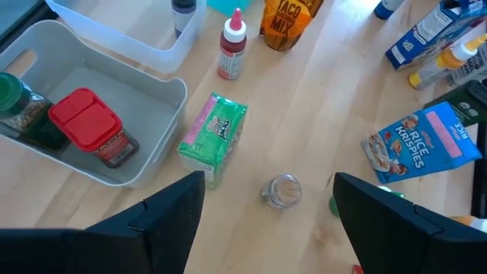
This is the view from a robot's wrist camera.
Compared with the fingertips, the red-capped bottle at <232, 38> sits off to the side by 28 mm to the left.
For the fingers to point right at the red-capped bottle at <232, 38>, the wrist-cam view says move up.
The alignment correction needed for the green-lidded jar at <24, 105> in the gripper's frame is 218 mm to the left and 7 mm up.
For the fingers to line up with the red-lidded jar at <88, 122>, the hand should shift 170 mm to the left.
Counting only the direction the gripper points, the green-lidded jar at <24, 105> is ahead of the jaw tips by 129 mm.
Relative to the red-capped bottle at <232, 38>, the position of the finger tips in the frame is lower.
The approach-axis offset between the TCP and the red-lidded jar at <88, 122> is 142 mm.
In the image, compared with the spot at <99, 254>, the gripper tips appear higher.
